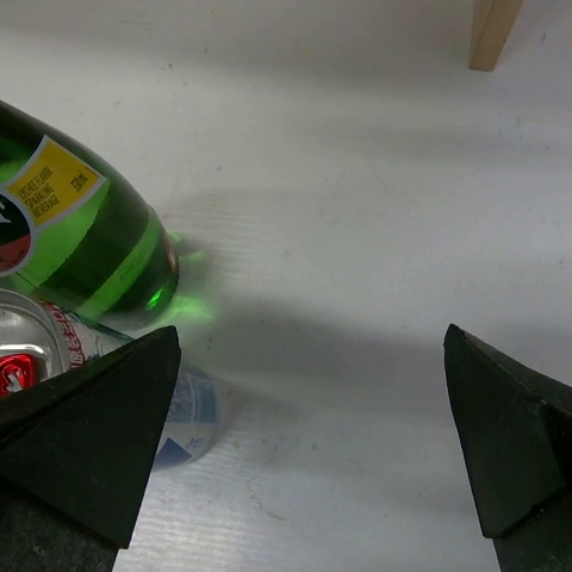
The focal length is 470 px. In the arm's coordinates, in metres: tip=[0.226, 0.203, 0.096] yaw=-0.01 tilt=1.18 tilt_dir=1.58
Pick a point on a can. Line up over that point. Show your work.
Can: pixel (1, 342)
Going straight down, the gripper lands at: (326, 375)
Gap right in the picture ≈ -0.070 m
Gap up in the picture ≈ -0.007 m (as if seen from straight overhead; perspective puts the point's pixel above the landing spot)
Picture right, in the arm's axes = (cos(yaw), sin(yaw)) = (cos(-0.01), sin(-0.01)) = (1.000, -0.010)
Picture up, in the arm's axes = (-sin(yaw), cos(yaw)) = (0.010, 1.000)
Move = gap right × picture right + gap up × picture up = -0.070 × (1.000, -0.010) + (-0.007) × (0.010, 1.000) = (-0.070, -0.006) m
Goal = tip + move = (0.226, 0.203) + (-0.070, -0.006) = (0.156, 0.197) m
Distance to move = √((-0.070)² + (-0.006)²) = 0.070 m
Already lined up (within 0.02 m)? 0.070 ≥ 0.02, so no
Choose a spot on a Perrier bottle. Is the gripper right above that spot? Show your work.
Perrier bottle: pixel (36, 219)
Going straight down, the gripper lands at: (326, 375)
Gap right in the picture ≈ -0.083 m
Gap up in the picture ≈ 0.035 m
Picture right, in the arm's axes = (cos(yaw), sin(yaw)) = (cos(-0.01), sin(-0.01)) = (1.000, -0.010)
Picture up, in the arm's axes = (-sin(yaw), cos(yaw)) = (0.010, 1.000)
Move = gap right × picture right + gap up × picture up = -0.083 × (1.000, -0.010) + 0.035 × (0.010, 1.000) = (-0.083, 0.036) m
Goal = tip + move = (0.226, 0.203) + (-0.083, 0.036) = (0.143, 0.239) m
Distance to move = √((-0.083)² + 0.036²) = 0.090 m
Lined up (within 0.02 m)? 0.090 ≥ 0.02, so no
